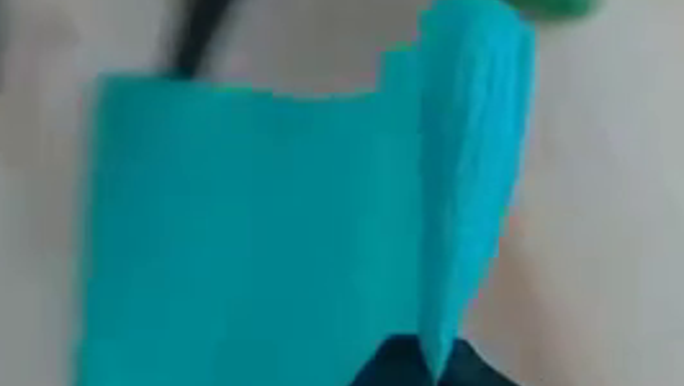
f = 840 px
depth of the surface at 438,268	114mm
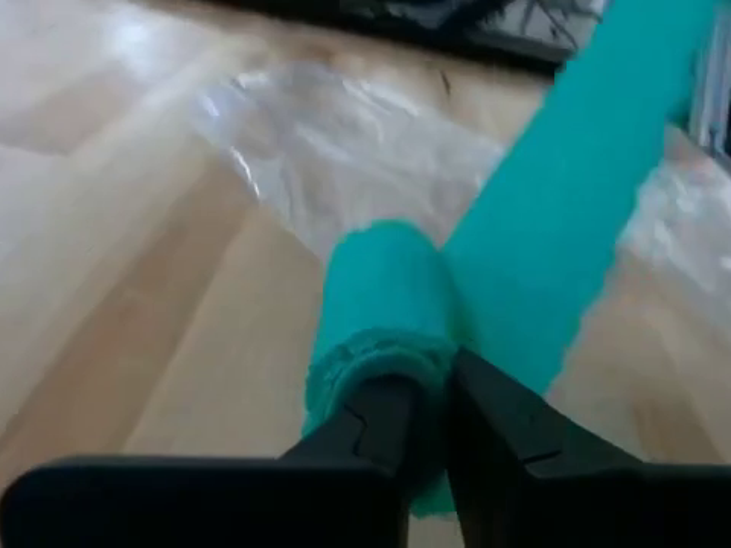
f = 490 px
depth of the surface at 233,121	291mm
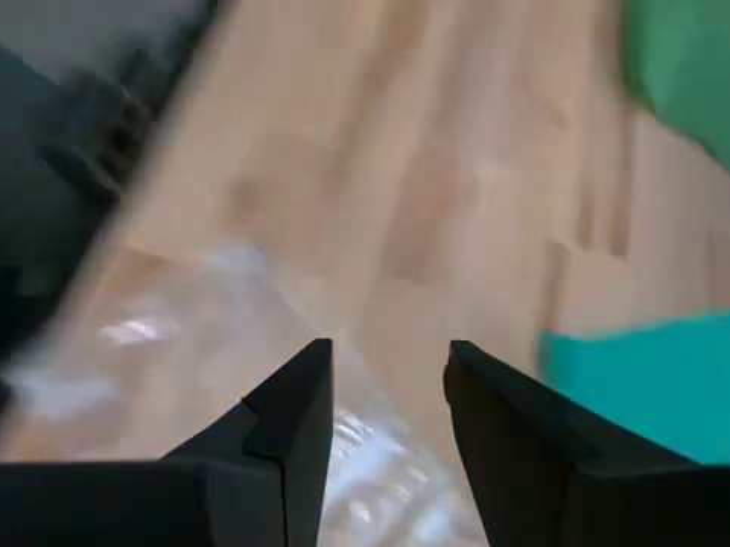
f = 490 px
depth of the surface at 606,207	283mm
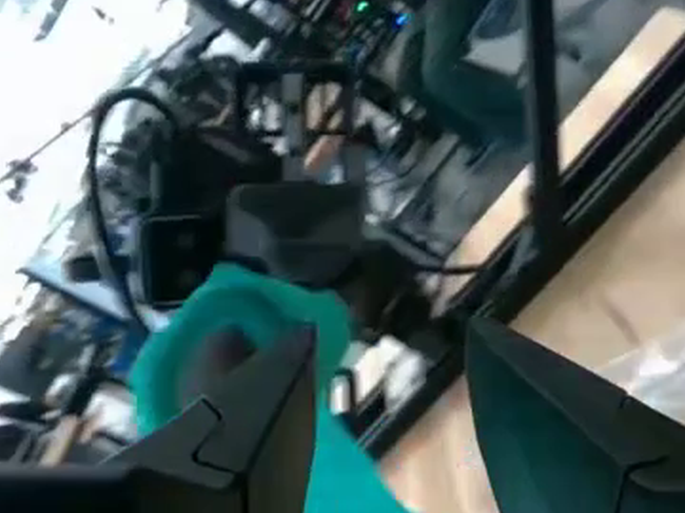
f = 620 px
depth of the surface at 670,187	463mm
